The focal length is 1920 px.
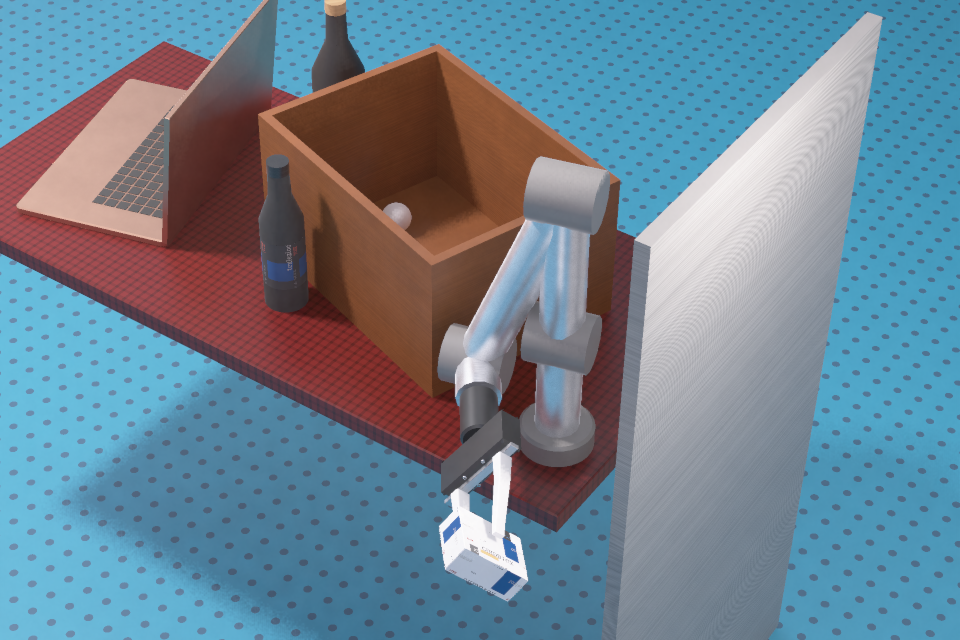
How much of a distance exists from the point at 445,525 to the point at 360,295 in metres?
0.478

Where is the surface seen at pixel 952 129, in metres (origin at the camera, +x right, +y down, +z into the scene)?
(1.008, -0.406, 4.104)

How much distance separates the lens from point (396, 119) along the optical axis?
2.735m

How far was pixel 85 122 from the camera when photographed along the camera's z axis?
116.12 inches

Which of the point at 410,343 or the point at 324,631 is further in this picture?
the point at 324,631

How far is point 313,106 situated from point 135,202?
1.094 feet

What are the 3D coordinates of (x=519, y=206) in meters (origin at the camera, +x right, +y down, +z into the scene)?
(0.055, -0.159, 2.690)

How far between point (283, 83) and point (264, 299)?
165.2cm

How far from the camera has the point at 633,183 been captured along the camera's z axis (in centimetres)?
394.2

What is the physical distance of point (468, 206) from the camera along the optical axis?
279.5cm

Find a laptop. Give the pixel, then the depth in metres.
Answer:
(130,144), 2.886 metres

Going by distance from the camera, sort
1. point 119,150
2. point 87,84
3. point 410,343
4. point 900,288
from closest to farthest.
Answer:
point 410,343 → point 119,150 → point 900,288 → point 87,84

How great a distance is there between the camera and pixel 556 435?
238.1cm

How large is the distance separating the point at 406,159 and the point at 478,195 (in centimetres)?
11.9

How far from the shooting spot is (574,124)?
4100mm

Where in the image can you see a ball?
(398,214)

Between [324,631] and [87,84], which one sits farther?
[87,84]

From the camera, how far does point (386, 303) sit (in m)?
2.489

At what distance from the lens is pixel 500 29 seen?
4.385m
